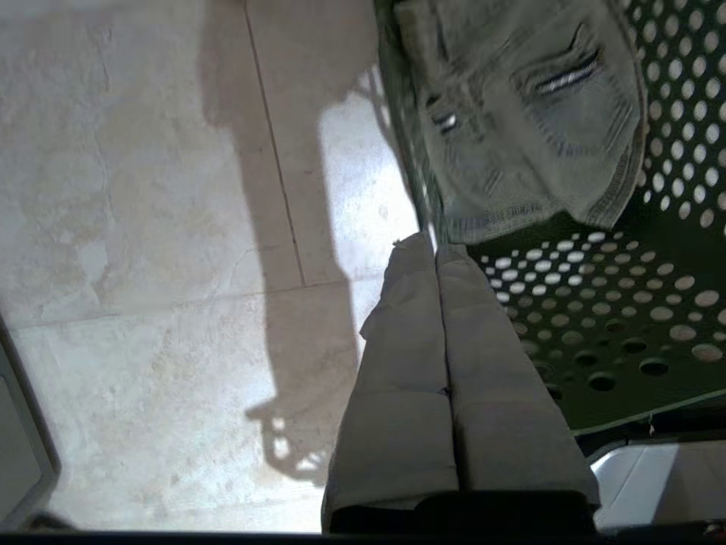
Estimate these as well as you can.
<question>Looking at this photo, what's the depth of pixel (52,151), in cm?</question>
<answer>57.7 centimeters</answer>
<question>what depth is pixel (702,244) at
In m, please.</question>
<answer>0.421 meters</answer>
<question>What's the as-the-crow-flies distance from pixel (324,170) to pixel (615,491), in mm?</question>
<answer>439 millimeters</answer>
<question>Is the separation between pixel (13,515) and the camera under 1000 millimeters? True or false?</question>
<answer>true</answer>
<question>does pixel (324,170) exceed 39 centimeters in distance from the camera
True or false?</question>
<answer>true</answer>
